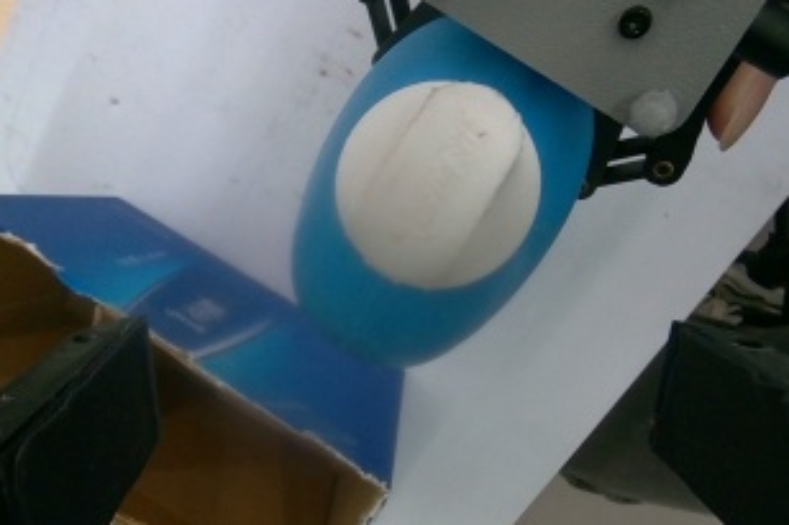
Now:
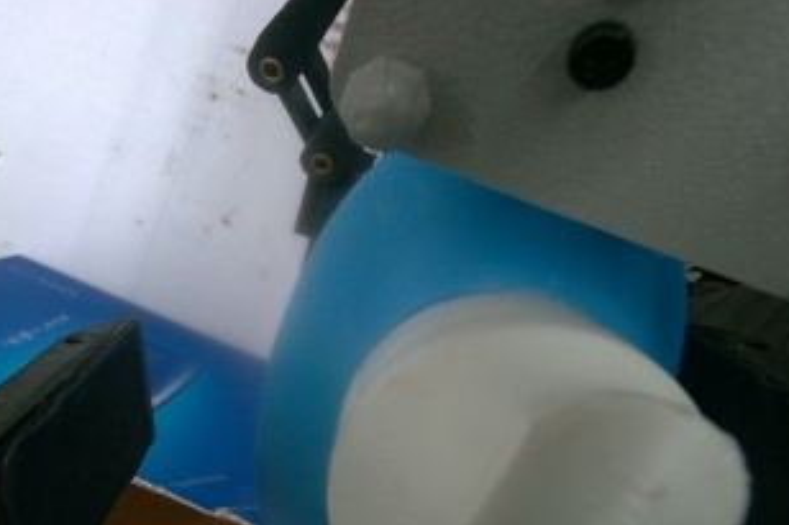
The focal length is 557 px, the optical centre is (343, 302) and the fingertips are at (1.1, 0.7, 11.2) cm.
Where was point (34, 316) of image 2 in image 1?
[137, 247]
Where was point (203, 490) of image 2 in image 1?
[290, 414]
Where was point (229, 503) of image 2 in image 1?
[312, 428]
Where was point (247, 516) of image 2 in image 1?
[329, 442]
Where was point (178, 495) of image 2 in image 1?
[270, 412]
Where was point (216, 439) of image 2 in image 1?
[297, 377]
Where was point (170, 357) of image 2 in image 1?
[248, 305]
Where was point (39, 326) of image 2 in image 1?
[143, 255]
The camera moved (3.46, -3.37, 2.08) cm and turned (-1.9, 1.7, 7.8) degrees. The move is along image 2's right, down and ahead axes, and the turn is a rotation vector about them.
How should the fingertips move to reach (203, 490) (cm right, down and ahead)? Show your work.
Match in image 1: (290, 414)
Lens distortion: small
Corrected for the turn = (290, 414) rotated by (1.9, -1.7, -7.8) degrees = (288, 402)
Shift in y = 402 - 490 = -88 px
Pixels from centre = 402 - 302 = 100 px
Depth = (focal length × move down - pixels from centre × move ahead) / shift = (557 × (-3.37) - 100 × 2.08) / (-88) = (-1877.09 - 208) / (-88) = -2085.09 / (-88) = 23.7 cm
Right of the camera = (x - centre x) × depth / focal length = (203 - 343) × 23.7 / 557 = -6.0 cm
Down from the camera = (y - centre y) × depth / focal length = (490 - 302) × 23.7 / 557 = 8.0 cm
Offset = (right, down, depth) - fingertips = (-6.0, 8.0, 23.7) - (1.1, 0.7, 11.2) = (-7.1, 7.3, 12.5) cm
Is that point where the fingertips would close? no
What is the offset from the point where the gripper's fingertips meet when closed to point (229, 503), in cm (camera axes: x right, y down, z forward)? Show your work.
Match in image 1: (312, 428)
Lens distortion: small
Corrected for the turn = (312, 428) rotated by (1.9, -1.7, -7.8) degrees = (312, 413)
Shift in y = 413 - 503 = -90 px
Pixels from centre = 413 - 302 = 111 px
Depth = (focal length × move down - pixels from centre × move ahead) / shift = (557 × (-3.37) - 111 × 2.08) / (-90) = (-1877.09 - 230.88) / (-90) = -2107.97 / (-90) = 23.4 cm
Right of the camera = (x - centre x) × depth / focal length = (229 - 343) × 23.4 / 557 = -4.8 cm
Down from the camera = (y - centre y) × depth / focal length = (503 - 302) × 23.4 / 557 = 8.4 cm
Offset = (right, down, depth) - fingertips = (-4.8, 8.4, 23.4) - (1.1, 0.7, 11.2) = (-5.9, 7.7, 12.2) cm
Is that point where the fingertips would close? no
